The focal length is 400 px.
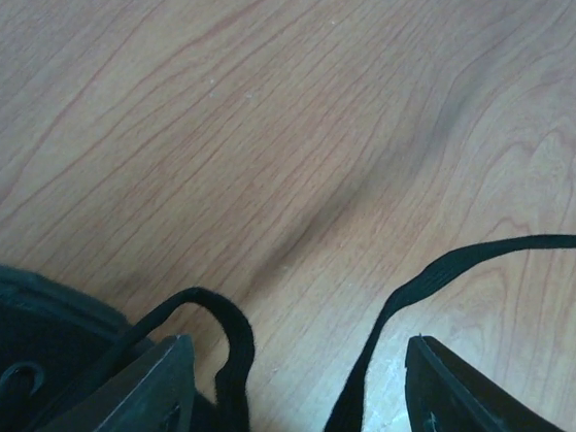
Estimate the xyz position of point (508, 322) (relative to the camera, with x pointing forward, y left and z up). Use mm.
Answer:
(185, -103, -50)

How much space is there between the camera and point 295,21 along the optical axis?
0.619 feet

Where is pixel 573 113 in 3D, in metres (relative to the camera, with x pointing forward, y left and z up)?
(0.217, -0.158, 0.057)

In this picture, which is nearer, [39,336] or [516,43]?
[39,336]

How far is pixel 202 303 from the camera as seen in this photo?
157mm

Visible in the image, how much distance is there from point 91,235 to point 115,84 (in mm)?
62

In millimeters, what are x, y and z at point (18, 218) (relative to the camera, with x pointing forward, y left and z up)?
(148, 99, -1)

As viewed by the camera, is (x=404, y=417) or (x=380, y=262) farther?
(x=380, y=262)

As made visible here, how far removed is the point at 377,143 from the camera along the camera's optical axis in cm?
18.7

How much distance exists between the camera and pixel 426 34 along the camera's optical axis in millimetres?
204

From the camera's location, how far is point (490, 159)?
0.199m

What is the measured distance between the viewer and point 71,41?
164 millimetres

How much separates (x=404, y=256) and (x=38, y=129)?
0.158 m

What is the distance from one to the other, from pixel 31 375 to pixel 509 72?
24.5 centimetres

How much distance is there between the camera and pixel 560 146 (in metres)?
0.211

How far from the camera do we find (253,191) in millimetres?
170

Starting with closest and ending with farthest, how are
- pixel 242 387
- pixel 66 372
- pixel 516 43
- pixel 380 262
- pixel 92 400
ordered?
pixel 92 400 < pixel 66 372 < pixel 242 387 < pixel 380 262 < pixel 516 43

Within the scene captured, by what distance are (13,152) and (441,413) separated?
6.49 inches

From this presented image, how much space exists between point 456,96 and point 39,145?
7.46 inches

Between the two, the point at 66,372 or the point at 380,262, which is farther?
the point at 380,262

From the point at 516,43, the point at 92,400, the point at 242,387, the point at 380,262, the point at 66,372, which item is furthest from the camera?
the point at 516,43

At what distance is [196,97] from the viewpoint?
17.1 cm

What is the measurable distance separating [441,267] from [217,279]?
10.0cm
